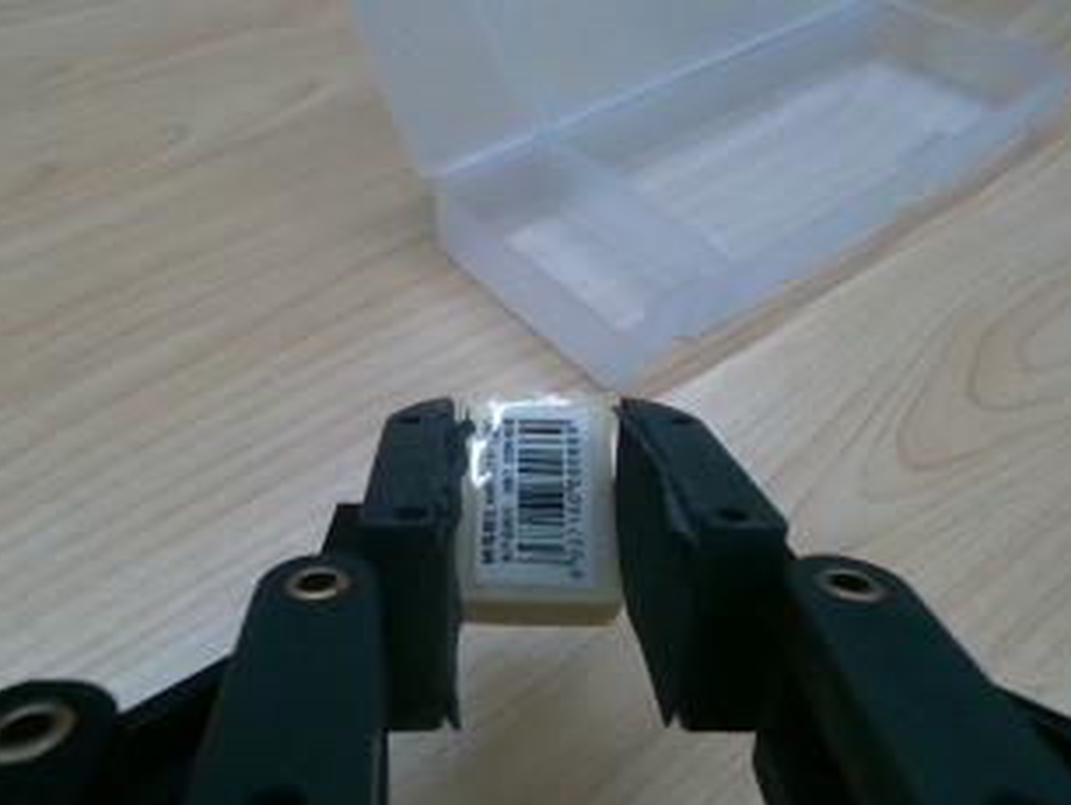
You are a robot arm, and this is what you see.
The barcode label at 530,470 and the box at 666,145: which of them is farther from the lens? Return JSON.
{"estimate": "box"}

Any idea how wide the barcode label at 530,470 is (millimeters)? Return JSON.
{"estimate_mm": 15}

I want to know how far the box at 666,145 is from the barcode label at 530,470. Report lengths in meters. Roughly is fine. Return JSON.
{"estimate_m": 0.19}

